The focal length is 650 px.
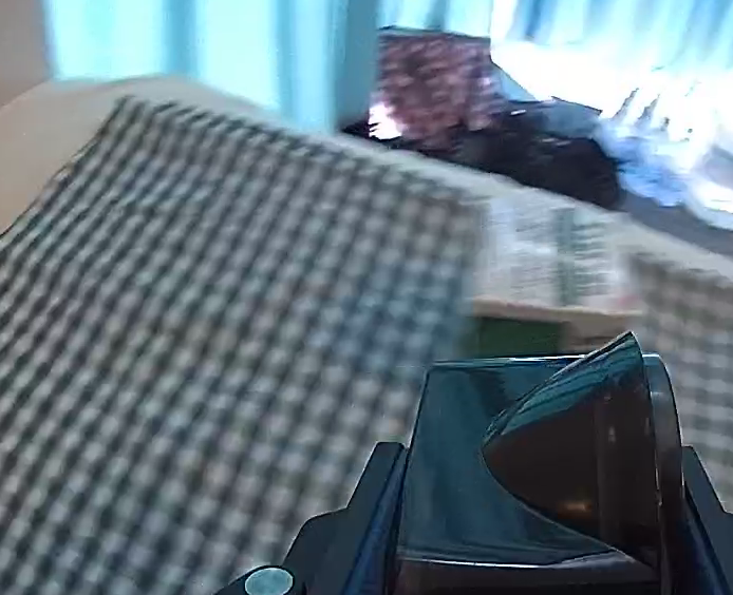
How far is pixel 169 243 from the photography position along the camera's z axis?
440 mm

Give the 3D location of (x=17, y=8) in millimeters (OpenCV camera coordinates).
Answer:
(-337, -252, 491)

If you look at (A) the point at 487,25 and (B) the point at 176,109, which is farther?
(A) the point at 487,25

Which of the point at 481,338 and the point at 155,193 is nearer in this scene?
the point at 481,338

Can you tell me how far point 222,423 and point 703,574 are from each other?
1.024 feet

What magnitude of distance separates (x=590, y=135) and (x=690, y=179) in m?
0.276

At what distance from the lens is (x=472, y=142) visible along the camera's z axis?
1385mm

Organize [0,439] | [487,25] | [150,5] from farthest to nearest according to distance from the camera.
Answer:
[487,25], [150,5], [0,439]

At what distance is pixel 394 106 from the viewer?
1.508 m

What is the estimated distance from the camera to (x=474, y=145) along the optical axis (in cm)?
138.5

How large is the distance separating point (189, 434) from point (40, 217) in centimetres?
22.9

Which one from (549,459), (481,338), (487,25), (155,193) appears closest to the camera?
(549,459)

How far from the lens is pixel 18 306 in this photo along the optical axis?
0.407 meters

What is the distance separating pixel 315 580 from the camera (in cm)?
8.0

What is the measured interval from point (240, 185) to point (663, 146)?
1.238 metres

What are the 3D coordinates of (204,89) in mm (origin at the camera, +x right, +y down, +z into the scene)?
(-158, -189, 573)

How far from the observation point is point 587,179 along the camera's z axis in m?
1.432

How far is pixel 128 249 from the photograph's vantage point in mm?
437

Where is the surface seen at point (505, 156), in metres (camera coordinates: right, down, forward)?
(0.303, -0.316, 1.402)

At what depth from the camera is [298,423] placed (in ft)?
1.164

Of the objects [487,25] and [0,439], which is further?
[487,25]

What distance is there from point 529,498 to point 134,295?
1.199 feet

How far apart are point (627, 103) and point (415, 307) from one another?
1.272 m
